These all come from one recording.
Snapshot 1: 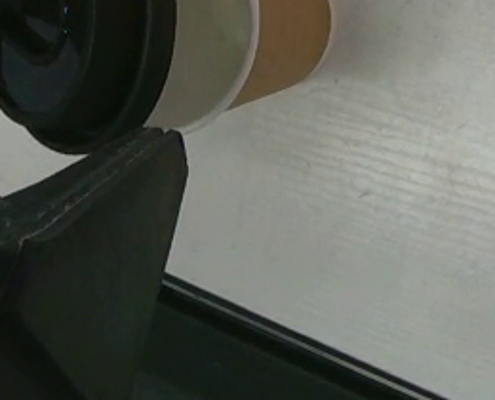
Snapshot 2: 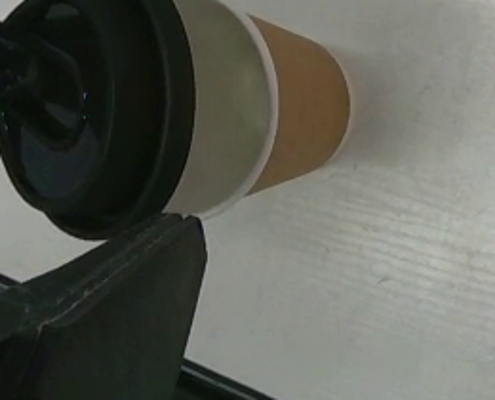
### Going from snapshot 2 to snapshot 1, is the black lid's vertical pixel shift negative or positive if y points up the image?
positive

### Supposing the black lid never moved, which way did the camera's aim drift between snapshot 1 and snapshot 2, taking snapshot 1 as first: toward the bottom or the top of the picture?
the top

